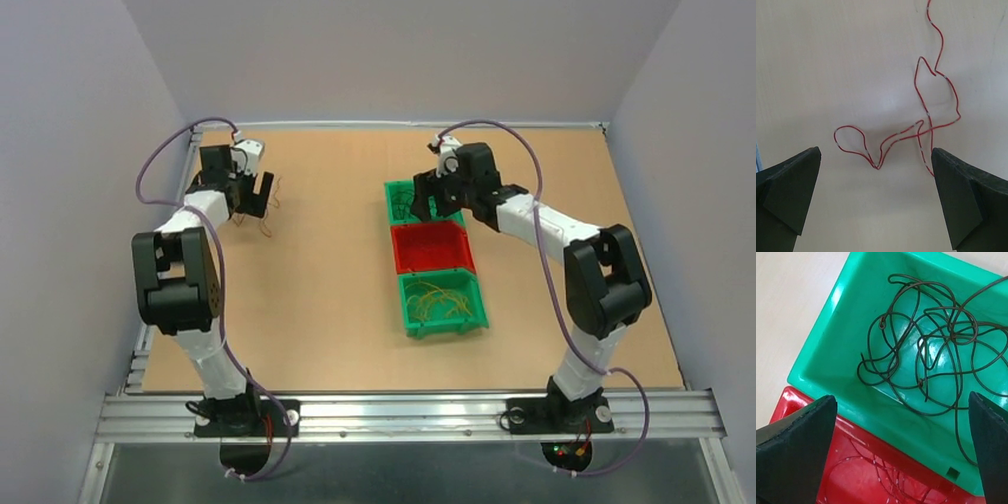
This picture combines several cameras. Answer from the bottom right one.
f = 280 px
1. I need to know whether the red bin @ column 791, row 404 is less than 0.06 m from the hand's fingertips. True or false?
false
